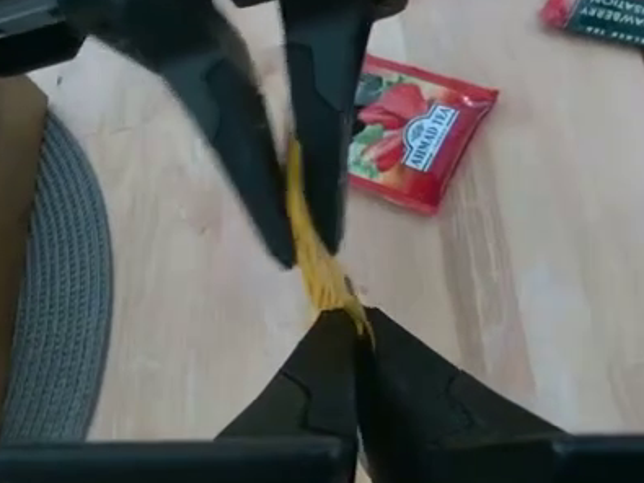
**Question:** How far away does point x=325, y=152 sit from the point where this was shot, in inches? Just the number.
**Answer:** 4.6

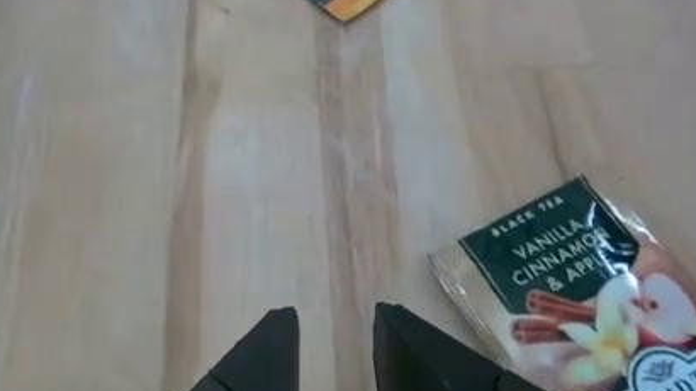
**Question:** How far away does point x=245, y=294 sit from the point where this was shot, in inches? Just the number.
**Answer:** 6.1

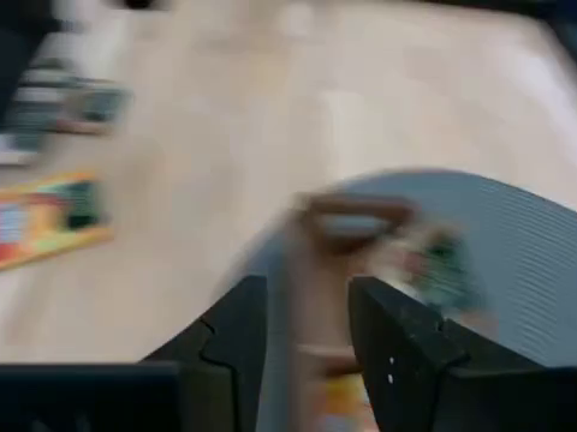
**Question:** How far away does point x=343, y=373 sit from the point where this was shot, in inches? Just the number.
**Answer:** 7.4

